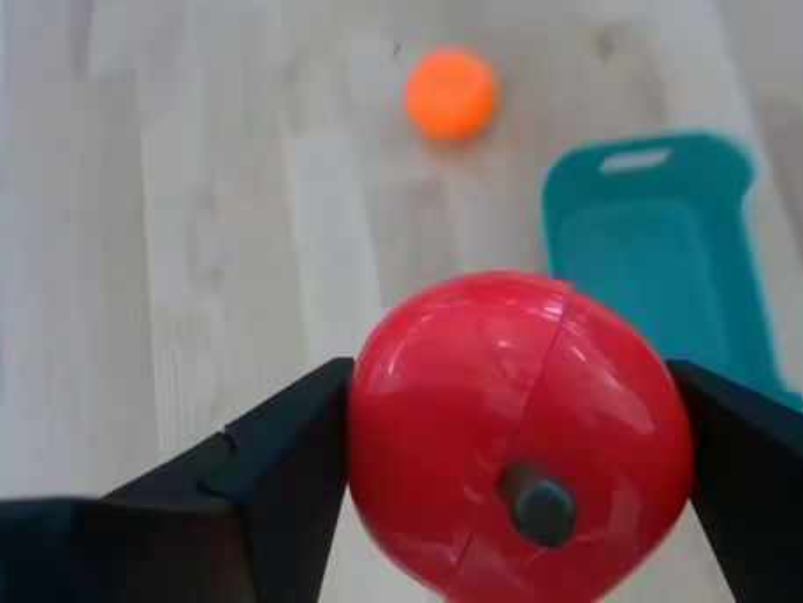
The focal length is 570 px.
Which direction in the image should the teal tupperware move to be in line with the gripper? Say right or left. Left
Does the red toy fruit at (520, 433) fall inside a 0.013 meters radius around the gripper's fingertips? No
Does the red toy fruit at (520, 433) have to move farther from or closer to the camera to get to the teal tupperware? Farther
